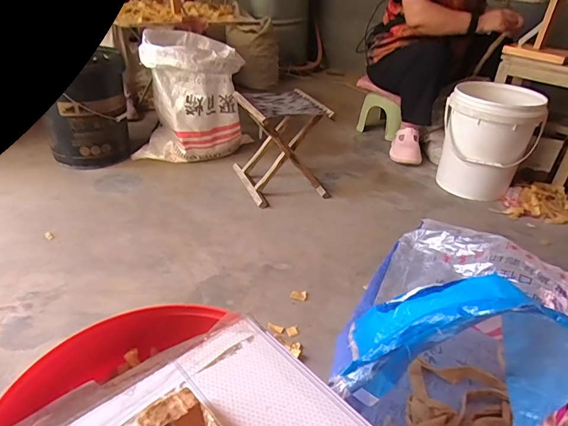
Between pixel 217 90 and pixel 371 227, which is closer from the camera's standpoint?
pixel 371 227

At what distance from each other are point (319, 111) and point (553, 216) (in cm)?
85.4

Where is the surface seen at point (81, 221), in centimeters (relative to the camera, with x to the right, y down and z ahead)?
(-60.3, 2.6, 120.6)

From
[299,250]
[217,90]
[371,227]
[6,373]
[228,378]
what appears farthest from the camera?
[217,90]

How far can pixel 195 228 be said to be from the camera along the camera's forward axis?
1.203 m

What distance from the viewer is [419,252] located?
42.64 inches

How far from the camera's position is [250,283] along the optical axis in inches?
39.88

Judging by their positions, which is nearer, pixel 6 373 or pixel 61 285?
pixel 6 373

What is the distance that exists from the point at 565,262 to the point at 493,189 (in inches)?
13.12

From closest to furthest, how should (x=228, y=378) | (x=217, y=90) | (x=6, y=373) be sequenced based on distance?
(x=228, y=378) < (x=6, y=373) < (x=217, y=90)

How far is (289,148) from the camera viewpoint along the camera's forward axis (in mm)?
1300

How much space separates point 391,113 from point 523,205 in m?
0.679

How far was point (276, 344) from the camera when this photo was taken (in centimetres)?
42.4

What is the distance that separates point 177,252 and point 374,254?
55.1 cm

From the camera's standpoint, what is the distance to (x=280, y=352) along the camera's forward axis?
41.4cm

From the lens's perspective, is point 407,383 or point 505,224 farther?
point 505,224

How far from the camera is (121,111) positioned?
147.2 cm

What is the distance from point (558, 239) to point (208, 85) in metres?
1.258

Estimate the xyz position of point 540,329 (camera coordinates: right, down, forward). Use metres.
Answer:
(0.315, 0.144, 0.496)

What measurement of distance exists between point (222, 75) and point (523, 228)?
1127mm

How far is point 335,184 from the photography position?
4.773 ft

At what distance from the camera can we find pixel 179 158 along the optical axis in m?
1.546

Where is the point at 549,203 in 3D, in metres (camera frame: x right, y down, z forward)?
(0.897, -0.031, 1.366)
